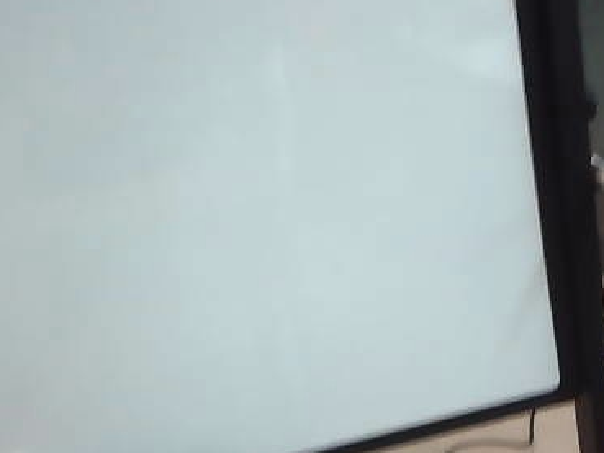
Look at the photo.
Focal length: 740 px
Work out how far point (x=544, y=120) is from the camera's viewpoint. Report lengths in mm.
521
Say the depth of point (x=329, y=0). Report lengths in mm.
492
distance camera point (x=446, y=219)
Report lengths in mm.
544
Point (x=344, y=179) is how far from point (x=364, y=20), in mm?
107
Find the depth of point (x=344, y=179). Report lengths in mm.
529
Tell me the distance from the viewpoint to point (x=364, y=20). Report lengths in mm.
498
